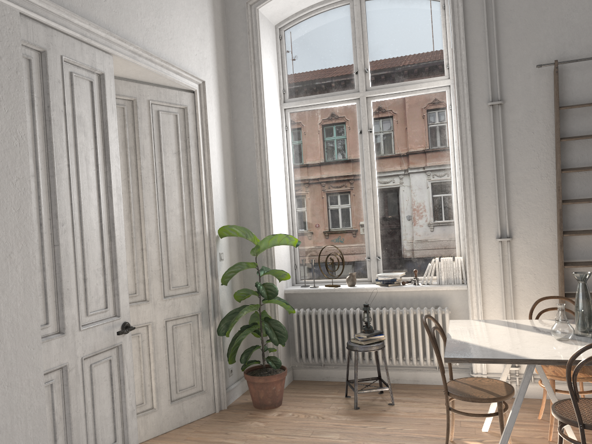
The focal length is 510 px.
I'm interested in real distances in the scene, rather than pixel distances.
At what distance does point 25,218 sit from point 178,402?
2.18m

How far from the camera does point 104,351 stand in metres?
3.22

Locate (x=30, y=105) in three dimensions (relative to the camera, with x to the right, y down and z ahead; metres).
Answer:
(-1.44, -0.66, 2.79)

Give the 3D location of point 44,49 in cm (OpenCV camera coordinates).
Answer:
(-141, -99, 287)

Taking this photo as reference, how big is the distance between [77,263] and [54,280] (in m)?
0.20

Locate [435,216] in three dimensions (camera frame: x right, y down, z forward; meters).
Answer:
(1.38, -0.10, 5.05)

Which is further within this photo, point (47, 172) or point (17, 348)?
point (47, 172)

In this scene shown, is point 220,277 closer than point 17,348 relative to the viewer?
No

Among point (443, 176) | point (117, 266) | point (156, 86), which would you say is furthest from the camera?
point (443, 176)

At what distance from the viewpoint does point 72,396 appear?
292 cm

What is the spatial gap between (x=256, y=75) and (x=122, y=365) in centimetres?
303

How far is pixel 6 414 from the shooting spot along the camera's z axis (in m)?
2.48

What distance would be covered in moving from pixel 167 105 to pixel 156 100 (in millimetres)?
116

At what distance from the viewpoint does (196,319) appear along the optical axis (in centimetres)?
441

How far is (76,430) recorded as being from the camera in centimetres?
293

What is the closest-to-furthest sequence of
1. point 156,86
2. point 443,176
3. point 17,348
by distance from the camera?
point 17,348
point 156,86
point 443,176

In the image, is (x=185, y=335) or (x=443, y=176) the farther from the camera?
(x=443, y=176)

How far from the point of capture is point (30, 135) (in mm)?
2778

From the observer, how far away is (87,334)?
3062mm

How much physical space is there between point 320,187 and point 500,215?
184 cm

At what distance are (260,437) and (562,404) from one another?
2110mm

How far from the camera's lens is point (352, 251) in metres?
5.32

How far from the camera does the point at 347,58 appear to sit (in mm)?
5291
